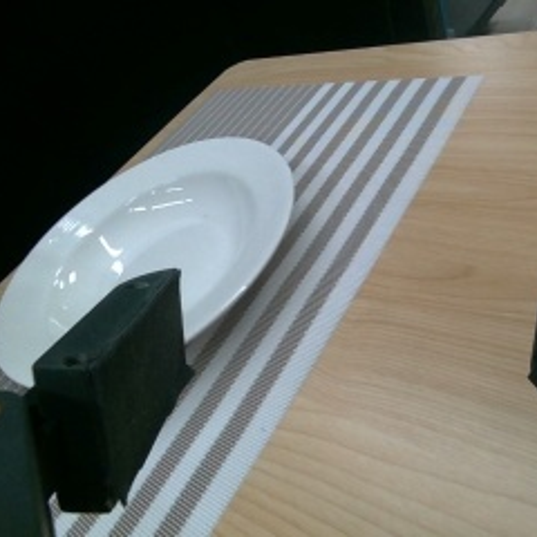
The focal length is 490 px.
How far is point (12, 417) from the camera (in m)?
0.061
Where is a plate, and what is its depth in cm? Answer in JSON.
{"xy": [189, 213], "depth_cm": 36.1}
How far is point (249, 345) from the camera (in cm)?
26.4
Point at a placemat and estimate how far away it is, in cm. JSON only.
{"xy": [356, 133], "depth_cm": 37.1}
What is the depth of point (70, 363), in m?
0.066
